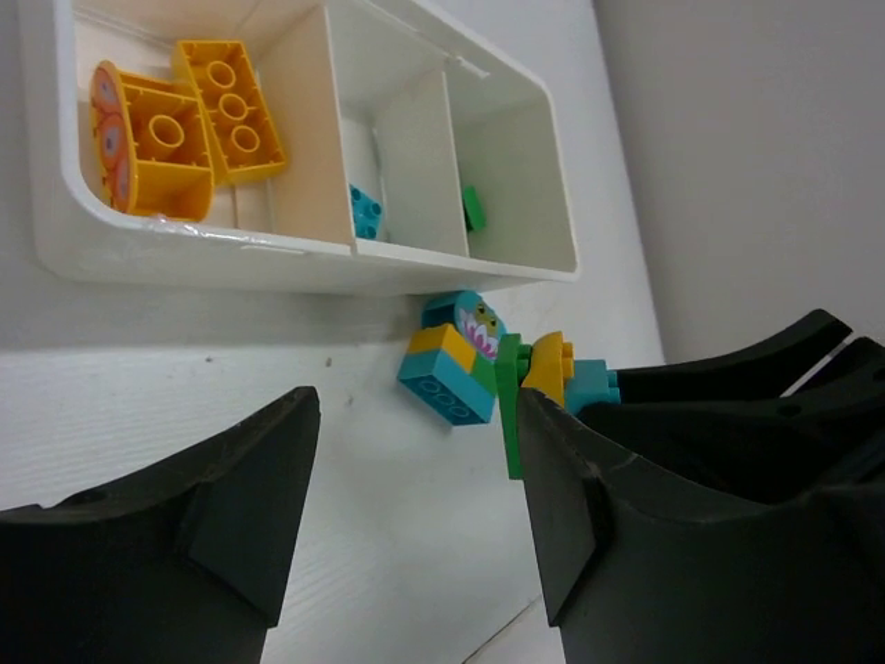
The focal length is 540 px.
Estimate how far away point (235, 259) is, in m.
0.201
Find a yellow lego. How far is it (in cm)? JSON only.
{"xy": [216, 69], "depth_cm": 25.6}
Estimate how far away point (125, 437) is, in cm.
22.2
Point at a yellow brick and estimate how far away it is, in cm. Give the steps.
Position in the image: (444, 338)
Edge pixels: (415, 334), (475, 353)
Apparent size = √((475 - 415)² + (353 - 334)²) = 63 px
True size ≈ 4.2 cm
Depth = focal length × true size / apparent size = 540 × 4.2 / 63 = 36.0 cm
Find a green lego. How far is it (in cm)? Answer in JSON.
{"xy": [515, 353], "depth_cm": 23.8}
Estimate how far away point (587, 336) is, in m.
0.562
